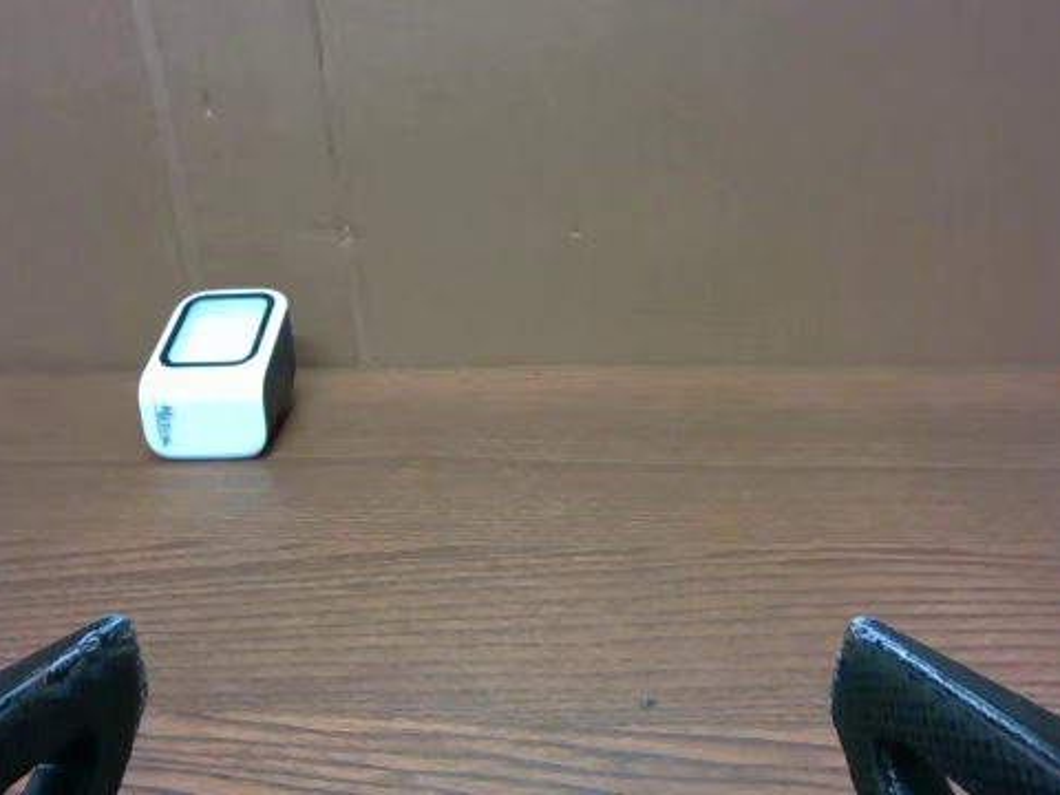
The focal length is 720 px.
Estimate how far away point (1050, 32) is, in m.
0.514
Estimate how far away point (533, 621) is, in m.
0.357
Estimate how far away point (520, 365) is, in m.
0.651
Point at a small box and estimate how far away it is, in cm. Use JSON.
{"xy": [217, 376], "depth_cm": 49.7}
